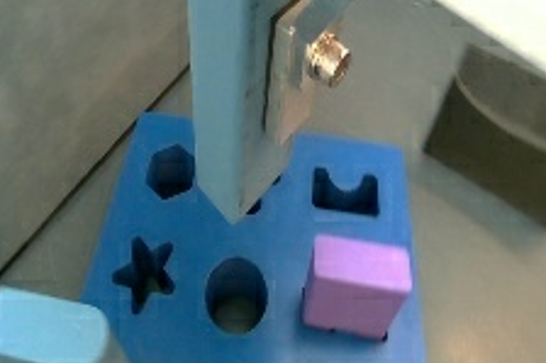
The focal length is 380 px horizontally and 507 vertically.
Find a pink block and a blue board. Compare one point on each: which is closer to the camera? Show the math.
Pink block: at (359, 286), depth ≈ 20.9 cm
Blue board: at (181, 352), depth ≈ 24.2 cm
Comparison: 20.9 < 24.2
Closer: pink block
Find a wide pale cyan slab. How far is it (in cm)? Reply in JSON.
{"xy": [59, 352], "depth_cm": 14.4}
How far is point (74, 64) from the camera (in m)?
0.36
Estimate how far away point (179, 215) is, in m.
0.29
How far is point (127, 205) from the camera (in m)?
0.30
